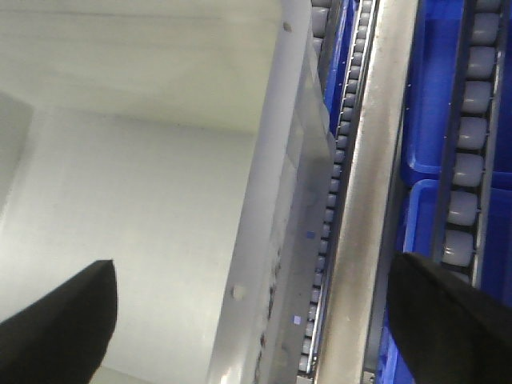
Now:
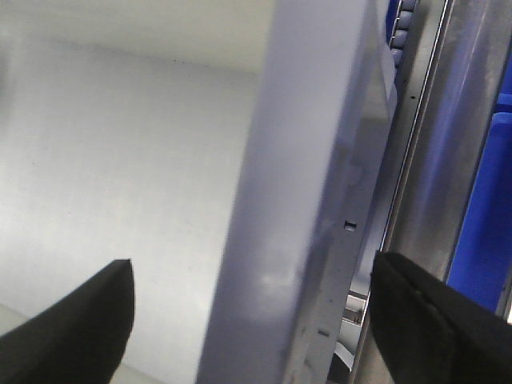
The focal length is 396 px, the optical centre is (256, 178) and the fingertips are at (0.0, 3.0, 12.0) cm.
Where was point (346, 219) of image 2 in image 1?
[306, 231]
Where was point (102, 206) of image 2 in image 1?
[113, 237]
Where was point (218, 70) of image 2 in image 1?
[210, 130]
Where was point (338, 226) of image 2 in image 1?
[300, 237]
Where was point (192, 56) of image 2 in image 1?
[193, 119]
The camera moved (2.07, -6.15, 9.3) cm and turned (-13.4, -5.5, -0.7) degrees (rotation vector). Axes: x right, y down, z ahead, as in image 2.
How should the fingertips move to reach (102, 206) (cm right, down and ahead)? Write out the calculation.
In image 1: (113, 237)
Lens distortion: small
Corrected for the turn = (113, 237) rotated by (13.4, 5.5, 0.7) degrees = (155, 142)
Parallax in y = 142 - 206 = -64 px
Pixels from centre = 142 - 178 = -36 px
Depth = (focal length · move down - pixels from centre · move ahead) / parallax = (396 · (-6.15) - (-36) · 9.3) / (-64) = (-2435.4 - (-334.8)) / (-64) = -2100.6 / (-64) = 32.8 cm
Right of the camera = (x - centre x) · depth / focal length = (102 - 256) · 32.8 / 396 = -12.8 cm
Down from the camera = (y - centre y) · depth / focal length = (206 - 178) · 32.8 / 396 = 2.3 cm
Offset = (right, down, depth) - fingertips = (-12.8, 2.3, 32.8) - (0.0, 3.0, 12.0) = (-12.8, -0.7, 20.8) cm
Is that point where the fingertips would close? no
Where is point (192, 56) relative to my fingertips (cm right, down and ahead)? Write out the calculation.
In image 1: (193, 119)
Lens distortion: small
Corrected for the turn = (193, 119) rotated by (13.4, 5.5, 0.7) degrees = (230, 20)
Parallax in x = 230 - 192 = 38 px
Pixels from centre = 230 - 256 = -26 px
Depth = (focal length · move right - pixels from centre · move ahead) / parallax = (396 · 2.07 - (-26) · 9.3) / 38 = (819.72 - (-241.8)) / 38 = 1061.52 / 38 = 27.9 cm
Right of the camera = (x - centre x) · depth / focal length = (192 - 256) · 27.9 / 396 = -4.5 cm
Down from the camera = (y - centre y) · depth / focal length = (56 - 178) · 27.9 / 396 = -8.6 cm
Offset = (right, down, depth) - fingertips = (-4.5, -8.6, 27.9) - (0.0, 3.0, 12.0) = (-4.5, -11.6, 15.9) cm
Is that point where the fingertips would close? no
